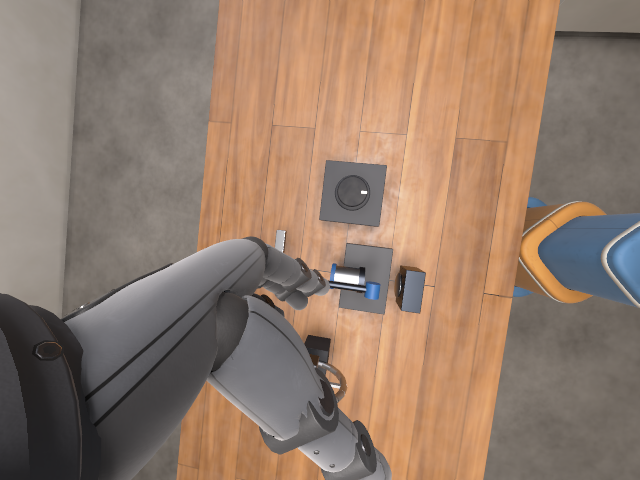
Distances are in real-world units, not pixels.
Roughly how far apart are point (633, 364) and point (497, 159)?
5.452 ft

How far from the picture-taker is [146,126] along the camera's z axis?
5.643ft

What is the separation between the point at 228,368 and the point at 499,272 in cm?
87.5

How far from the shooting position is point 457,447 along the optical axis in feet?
2.581

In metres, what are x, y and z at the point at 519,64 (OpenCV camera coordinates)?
(0.563, -0.495, 0.722)

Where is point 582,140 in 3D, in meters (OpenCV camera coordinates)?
(1.432, -0.543, 1.396)

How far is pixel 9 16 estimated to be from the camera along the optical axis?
1416mm

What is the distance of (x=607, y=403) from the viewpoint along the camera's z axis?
1433 millimetres

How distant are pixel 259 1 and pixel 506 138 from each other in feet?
2.836

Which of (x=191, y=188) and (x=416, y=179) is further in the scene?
(x=191, y=188)

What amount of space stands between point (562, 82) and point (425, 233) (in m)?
1.451

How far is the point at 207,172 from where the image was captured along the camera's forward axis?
0.854 meters

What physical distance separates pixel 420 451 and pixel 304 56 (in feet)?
4.222

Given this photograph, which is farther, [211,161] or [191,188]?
[191,188]

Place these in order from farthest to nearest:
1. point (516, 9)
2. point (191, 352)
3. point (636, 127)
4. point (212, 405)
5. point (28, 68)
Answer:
point (28, 68)
point (636, 127)
point (212, 405)
point (516, 9)
point (191, 352)

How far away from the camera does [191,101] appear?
5.487 ft

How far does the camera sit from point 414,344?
79.0cm

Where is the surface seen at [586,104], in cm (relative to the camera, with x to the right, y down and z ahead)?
(144.4, -73.4, 138.7)

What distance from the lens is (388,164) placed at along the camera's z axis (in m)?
0.779

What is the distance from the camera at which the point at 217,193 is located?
2.796 feet

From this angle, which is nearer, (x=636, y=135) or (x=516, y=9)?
(x=516, y=9)

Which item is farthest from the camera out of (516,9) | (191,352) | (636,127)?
(636,127)

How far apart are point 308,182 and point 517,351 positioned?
1.590 meters
